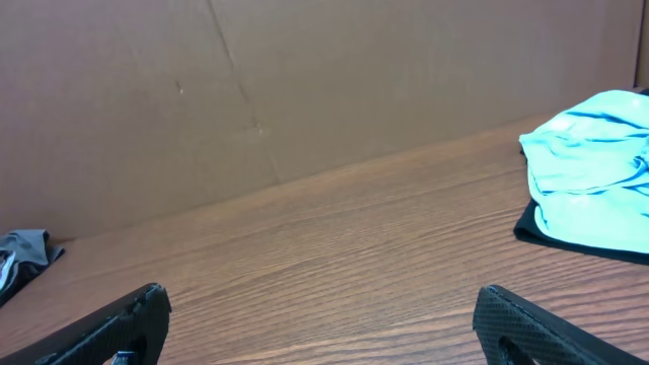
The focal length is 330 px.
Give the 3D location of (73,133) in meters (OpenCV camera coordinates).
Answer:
(-0.448, -0.086, 0.588)

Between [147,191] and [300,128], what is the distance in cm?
33.0

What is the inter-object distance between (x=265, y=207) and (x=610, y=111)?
54.5cm

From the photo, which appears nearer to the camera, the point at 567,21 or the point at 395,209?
the point at 395,209

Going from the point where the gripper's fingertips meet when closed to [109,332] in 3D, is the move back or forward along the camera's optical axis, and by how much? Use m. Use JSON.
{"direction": "back", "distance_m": 0.026}

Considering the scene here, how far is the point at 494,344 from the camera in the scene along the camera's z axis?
0.09 metres

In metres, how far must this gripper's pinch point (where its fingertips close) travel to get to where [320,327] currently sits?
0.24

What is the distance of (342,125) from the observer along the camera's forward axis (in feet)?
1.98

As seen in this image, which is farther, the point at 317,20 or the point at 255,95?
the point at 255,95

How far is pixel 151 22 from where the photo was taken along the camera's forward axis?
515 mm

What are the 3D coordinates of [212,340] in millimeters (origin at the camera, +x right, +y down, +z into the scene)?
(-114, 166, 340)

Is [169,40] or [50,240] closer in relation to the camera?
[169,40]

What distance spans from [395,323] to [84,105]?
1.997 feet

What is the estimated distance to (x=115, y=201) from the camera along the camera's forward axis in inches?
25.74

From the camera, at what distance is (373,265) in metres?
0.37

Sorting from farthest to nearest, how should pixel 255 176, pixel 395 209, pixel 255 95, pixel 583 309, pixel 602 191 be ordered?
pixel 255 176, pixel 255 95, pixel 395 209, pixel 602 191, pixel 583 309

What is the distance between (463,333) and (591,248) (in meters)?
0.15

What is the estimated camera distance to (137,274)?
1.650ft

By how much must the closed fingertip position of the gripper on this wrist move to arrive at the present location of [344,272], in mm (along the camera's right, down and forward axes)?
(26, 69, 281)

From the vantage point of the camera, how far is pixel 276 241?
473 mm

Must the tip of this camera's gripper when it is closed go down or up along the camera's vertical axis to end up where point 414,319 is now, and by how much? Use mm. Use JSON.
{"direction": "down", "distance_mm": 90}

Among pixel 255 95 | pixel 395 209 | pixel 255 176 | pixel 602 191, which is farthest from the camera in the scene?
pixel 255 176

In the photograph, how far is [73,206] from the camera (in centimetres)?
65.5

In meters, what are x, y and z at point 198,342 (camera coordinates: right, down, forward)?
(-0.130, 0.169, 0.343)

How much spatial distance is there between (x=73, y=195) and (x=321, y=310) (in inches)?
23.23

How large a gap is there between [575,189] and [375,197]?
0.25 meters

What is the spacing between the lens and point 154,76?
55.1cm
